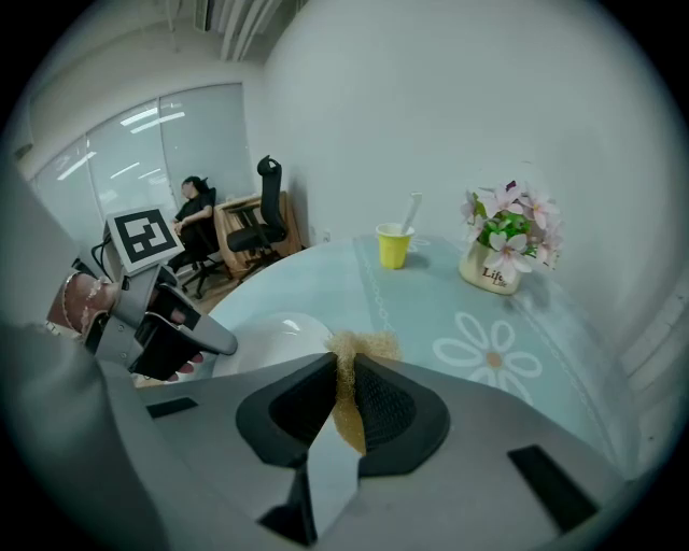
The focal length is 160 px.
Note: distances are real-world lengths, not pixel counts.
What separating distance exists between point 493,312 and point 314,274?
0.326m

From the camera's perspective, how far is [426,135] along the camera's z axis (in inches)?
19.65

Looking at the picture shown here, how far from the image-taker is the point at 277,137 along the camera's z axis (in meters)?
1.413

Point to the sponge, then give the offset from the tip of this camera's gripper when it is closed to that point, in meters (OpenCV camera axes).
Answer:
[347, 375], offset (0.008, 0.014, -0.007)

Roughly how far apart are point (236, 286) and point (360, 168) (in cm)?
155.1

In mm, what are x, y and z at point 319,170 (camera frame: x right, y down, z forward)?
(-214, -833, 1154)

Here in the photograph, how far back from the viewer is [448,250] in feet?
1.261

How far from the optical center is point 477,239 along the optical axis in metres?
0.240

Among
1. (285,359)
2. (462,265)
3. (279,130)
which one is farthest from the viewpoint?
(279,130)

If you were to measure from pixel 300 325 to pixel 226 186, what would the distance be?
239.6cm

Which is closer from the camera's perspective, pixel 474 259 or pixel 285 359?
pixel 285 359

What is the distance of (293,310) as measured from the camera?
24.3 centimetres

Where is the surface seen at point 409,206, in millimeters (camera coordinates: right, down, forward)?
(94, -103, 221)

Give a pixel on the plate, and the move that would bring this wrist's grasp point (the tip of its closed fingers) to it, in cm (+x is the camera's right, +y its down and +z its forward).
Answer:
[276,333], offset (-8.7, 2.4, 9.5)

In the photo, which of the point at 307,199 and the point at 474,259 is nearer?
the point at 474,259

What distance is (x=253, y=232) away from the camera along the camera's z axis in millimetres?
1329

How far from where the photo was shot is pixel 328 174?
1.089 meters

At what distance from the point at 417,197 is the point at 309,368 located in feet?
0.777

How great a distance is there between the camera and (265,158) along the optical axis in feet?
3.992
